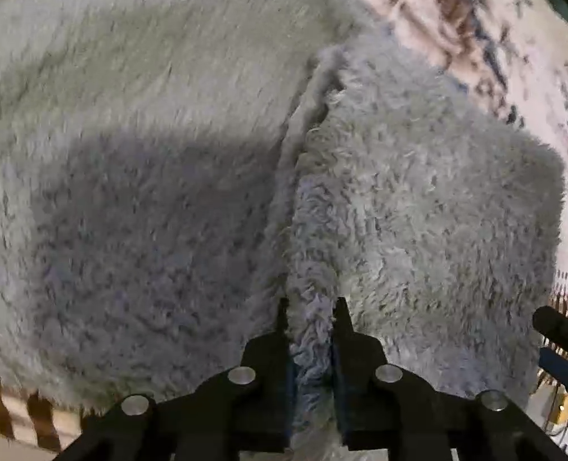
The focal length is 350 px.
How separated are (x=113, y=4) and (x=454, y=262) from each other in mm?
222

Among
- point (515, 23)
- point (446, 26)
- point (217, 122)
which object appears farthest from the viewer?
point (515, 23)

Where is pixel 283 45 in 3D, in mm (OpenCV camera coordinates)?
(-1, -100, 167)

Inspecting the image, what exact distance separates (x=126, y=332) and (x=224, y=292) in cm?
4.5

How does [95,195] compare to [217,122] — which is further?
[217,122]

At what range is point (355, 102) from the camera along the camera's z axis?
0.160m

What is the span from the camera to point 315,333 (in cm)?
10.3

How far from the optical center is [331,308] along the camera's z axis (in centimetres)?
11.0

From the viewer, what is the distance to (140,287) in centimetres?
13.1

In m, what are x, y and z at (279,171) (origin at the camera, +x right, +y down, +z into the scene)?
(-0.002, -0.028, 0.163)

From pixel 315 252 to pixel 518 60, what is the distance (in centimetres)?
42.8

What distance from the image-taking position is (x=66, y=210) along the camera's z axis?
120 mm

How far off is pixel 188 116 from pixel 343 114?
0.242 ft

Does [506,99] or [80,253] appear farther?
[506,99]

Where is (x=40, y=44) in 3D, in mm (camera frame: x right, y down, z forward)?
(-110, -80, 107)

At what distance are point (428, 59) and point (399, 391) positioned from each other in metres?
0.274

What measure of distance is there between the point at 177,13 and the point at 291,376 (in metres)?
0.167

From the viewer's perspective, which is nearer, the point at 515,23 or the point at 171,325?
the point at 171,325

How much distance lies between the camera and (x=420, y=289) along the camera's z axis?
0.163 meters

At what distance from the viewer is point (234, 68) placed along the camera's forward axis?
0.518ft

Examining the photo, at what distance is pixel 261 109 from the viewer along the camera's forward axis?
0.164 m

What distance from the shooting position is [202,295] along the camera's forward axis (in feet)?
0.461

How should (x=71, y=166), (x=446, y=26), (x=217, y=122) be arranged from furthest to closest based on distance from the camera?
(x=446, y=26) → (x=217, y=122) → (x=71, y=166)
